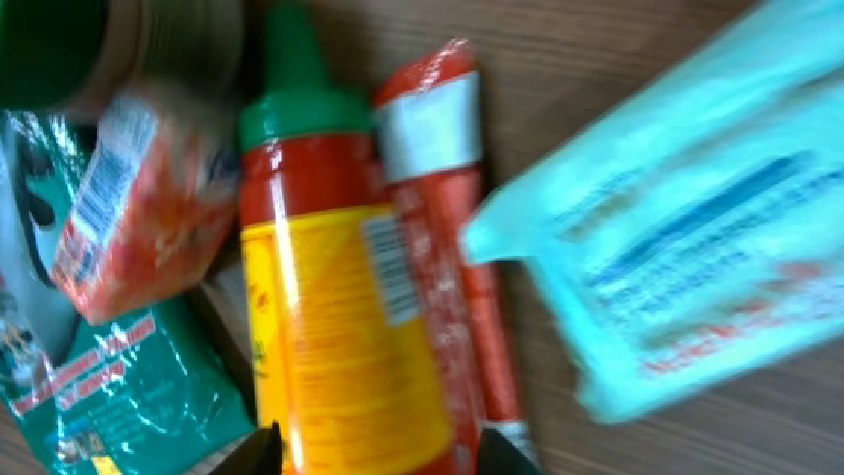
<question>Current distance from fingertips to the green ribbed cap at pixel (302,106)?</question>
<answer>The gap is 9.0 centimeters.</answer>
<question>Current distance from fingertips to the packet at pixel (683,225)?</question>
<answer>The gap is 8.9 centimeters.</answer>
